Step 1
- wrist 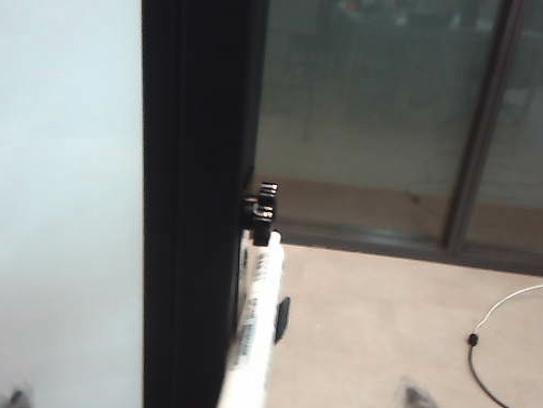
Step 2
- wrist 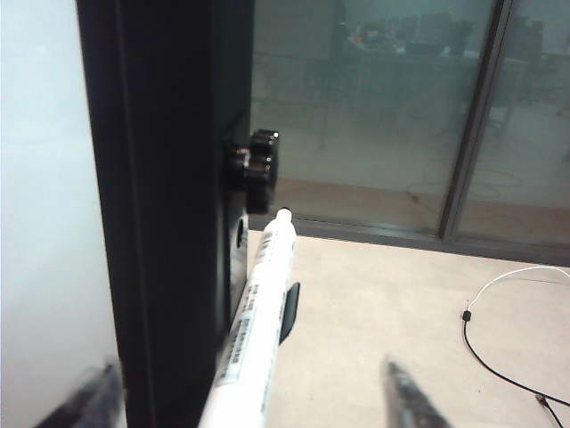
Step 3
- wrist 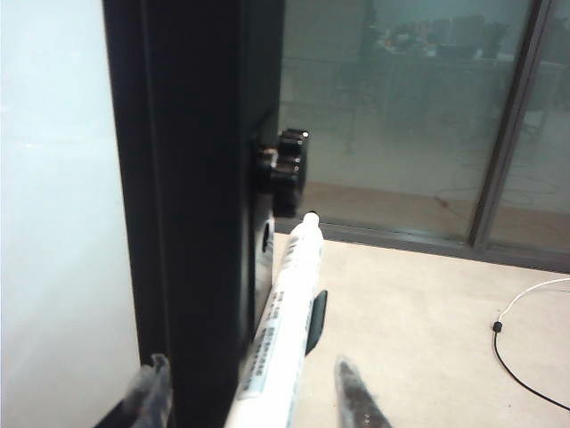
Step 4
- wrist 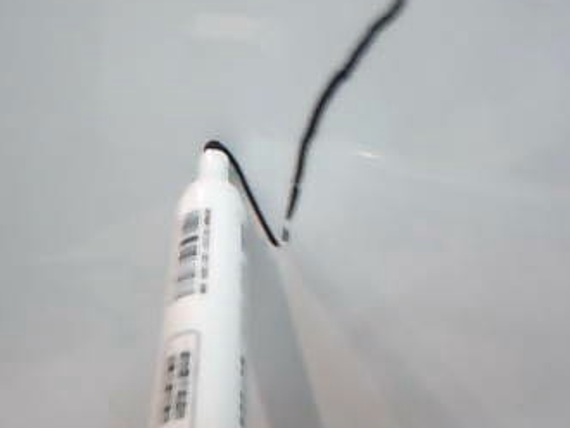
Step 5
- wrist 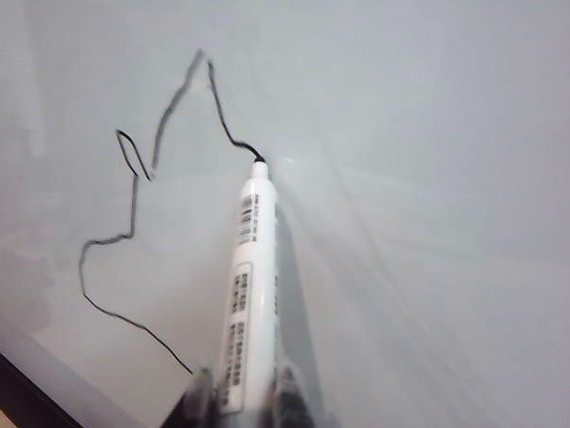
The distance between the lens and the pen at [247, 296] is 11.3 cm.
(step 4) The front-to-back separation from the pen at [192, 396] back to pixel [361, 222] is 5.2 cm.
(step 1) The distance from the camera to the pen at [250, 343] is 17.8 cm.
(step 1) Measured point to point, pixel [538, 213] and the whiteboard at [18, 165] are 202.7 cm apart.
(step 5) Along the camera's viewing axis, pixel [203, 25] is 17.8 cm out.
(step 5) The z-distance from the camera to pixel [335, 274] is 17.8 cm.
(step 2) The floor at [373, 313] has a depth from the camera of 143.6 cm.
